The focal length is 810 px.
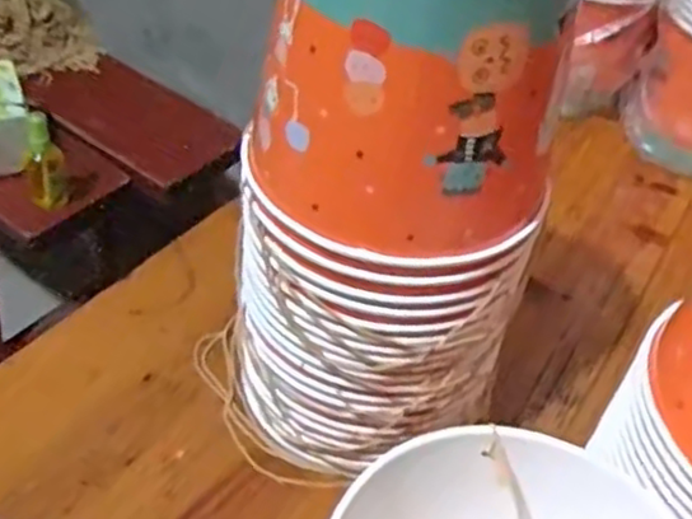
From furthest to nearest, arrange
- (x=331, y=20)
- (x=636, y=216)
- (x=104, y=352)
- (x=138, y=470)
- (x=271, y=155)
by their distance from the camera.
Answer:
1. (x=636, y=216)
2. (x=104, y=352)
3. (x=138, y=470)
4. (x=271, y=155)
5. (x=331, y=20)

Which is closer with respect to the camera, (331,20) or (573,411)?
(331,20)

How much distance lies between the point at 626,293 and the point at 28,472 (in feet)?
1.500

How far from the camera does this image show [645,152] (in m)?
0.790

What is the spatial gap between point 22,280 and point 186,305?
56.4 cm

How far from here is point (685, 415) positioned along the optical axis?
1.250 feet

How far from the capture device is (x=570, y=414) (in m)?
0.562

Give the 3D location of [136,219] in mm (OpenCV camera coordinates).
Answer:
(-286, -55, 1103)

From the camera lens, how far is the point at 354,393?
46.3cm

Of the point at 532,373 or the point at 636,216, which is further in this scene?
the point at 636,216

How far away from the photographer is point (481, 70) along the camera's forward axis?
0.337m

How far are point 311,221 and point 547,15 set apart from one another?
0.469 ft

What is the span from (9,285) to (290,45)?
820mm

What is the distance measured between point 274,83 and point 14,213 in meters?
0.694

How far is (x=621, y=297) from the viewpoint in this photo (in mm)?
647

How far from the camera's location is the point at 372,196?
0.378 meters

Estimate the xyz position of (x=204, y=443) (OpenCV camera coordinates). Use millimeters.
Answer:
(-89, 116, 511)

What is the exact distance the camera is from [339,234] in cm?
39.7

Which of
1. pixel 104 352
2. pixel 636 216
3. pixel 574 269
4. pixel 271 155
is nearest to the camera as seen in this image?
pixel 271 155

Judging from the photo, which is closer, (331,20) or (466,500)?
(331,20)

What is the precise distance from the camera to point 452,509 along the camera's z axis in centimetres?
39.9

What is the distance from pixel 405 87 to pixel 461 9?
40 millimetres

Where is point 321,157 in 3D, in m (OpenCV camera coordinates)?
(-0.012, -0.047, 0.374)
